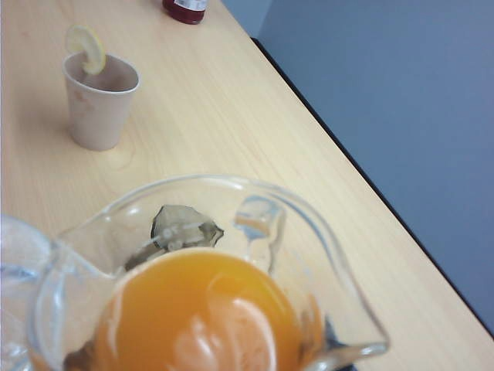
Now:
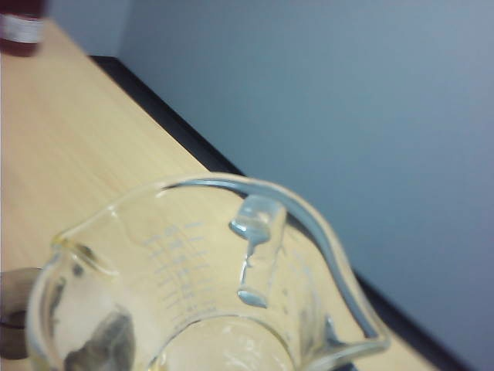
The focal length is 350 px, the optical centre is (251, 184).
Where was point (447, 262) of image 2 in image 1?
out of view
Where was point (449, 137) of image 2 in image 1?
out of view
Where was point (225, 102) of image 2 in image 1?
[356, 94]
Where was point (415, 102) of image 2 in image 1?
out of view
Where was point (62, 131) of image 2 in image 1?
[215, 97]
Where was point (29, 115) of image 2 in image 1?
[190, 78]
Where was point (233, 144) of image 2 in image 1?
[355, 140]
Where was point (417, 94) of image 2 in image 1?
out of view
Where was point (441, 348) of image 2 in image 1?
out of view
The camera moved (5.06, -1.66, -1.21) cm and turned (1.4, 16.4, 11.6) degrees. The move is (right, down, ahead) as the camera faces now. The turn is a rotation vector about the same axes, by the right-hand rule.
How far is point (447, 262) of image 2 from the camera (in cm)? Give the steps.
In image 1: out of view, so can't triangulate
Depth ≈ 148.4 cm
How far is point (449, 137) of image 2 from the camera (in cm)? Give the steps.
In image 1: out of view, so can't triangulate
Depth ≈ 133.2 cm
